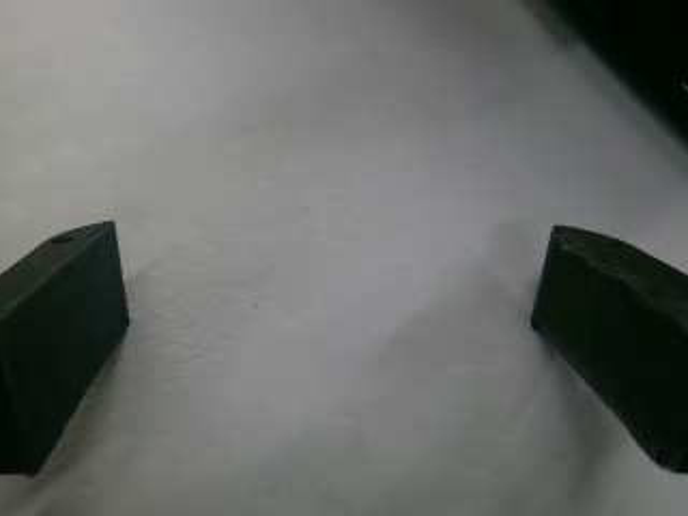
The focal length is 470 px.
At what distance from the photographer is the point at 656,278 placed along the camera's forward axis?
0.075 m

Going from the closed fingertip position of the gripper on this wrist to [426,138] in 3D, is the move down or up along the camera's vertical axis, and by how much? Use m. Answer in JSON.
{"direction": "up", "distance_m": 0.033}

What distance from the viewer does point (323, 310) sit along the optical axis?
0.330ft

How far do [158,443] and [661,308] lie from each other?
0.282 ft

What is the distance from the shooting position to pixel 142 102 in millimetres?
120

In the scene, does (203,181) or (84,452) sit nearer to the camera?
(84,452)

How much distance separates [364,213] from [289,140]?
28 millimetres

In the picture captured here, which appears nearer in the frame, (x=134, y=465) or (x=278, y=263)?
(x=134, y=465)

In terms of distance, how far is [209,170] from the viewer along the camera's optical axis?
0.113 meters

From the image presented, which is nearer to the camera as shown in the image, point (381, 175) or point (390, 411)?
point (390, 411)

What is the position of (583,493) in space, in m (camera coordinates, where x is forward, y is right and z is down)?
(0.091, 0.045, 0.044)

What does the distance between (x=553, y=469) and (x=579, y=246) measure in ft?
0.141

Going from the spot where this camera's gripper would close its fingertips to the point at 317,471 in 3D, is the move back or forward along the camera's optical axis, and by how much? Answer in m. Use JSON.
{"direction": "back", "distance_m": 0.025}

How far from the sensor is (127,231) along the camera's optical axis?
103 mm

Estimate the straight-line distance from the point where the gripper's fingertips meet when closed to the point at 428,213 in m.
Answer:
0.024

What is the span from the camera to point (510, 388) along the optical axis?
0.098m

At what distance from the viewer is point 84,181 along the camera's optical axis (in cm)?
10.8

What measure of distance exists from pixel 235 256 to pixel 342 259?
24 mm

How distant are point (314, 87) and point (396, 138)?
27mm

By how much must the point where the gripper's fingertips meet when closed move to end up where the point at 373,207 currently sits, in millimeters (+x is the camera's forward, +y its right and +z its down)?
(1, 7, -14)

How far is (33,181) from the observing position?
0.106 m

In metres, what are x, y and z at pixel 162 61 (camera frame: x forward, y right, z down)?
(0.126, -0.051, -0.055)

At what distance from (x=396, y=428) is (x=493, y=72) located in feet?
0.335

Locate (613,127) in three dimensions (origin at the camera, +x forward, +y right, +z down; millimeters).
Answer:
(132, 72, -35)

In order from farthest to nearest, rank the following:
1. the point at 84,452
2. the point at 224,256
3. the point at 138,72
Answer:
the point at 138,72 > the point at 224,256 > the point at 84,452

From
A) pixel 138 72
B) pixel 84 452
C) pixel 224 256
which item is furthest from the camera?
pixel 138 72

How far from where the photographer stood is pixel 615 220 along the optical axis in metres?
0.119
